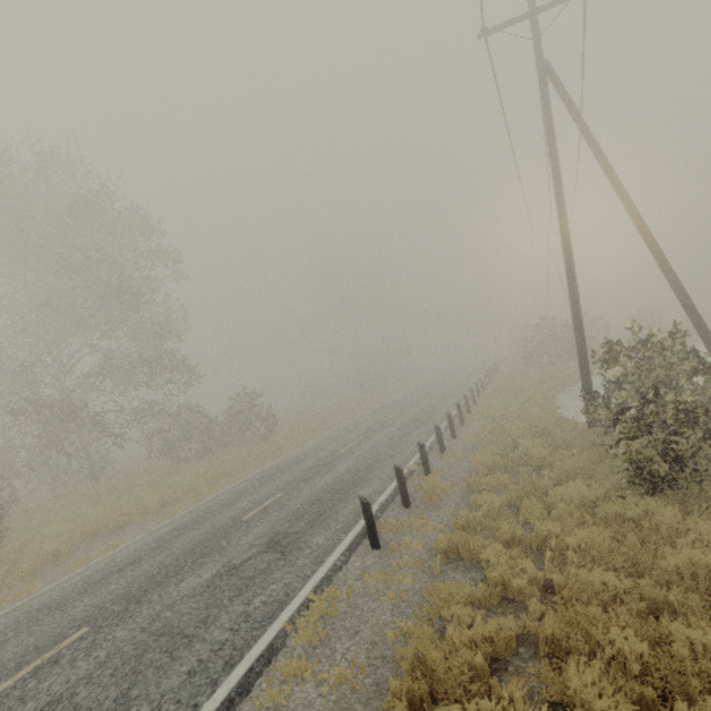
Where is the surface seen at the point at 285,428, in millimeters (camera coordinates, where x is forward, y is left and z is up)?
(34046, 4912, -5196)

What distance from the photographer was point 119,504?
1879 cm

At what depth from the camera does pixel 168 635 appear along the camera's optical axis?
727 centimetres

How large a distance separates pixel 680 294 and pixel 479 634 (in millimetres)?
11966

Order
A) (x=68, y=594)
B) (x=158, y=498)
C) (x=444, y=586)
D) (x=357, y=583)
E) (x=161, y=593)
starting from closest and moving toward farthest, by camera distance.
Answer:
(x=444, y=586) → (x=357, y=583) → (x=161, y=593) → (x=68, y=594) → (x=158, y=498)

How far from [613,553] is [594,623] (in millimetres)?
1891

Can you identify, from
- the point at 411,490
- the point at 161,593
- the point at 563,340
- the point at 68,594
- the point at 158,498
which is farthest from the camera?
the point at 563,340

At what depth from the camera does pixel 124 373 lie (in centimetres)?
3021

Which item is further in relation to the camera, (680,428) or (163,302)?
(163,302)

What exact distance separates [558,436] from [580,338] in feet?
9.67

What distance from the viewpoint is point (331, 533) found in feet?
35.0

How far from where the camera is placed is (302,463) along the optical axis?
1951 cm

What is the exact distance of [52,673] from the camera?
673 centimetres

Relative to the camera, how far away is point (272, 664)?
6.34 metres

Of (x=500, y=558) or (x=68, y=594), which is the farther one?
(x=68, y=594)

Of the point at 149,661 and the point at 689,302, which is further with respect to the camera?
the point at 689,302

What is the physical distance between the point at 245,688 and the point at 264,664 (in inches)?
18.7

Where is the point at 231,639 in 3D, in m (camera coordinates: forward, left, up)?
(6.91, 1.81, -4.13)

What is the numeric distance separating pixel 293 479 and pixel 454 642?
11508mm

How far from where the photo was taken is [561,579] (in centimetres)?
694

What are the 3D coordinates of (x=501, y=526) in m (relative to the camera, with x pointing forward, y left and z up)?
(9.19, -2.64, -3.18)

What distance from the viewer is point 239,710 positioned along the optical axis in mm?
5504
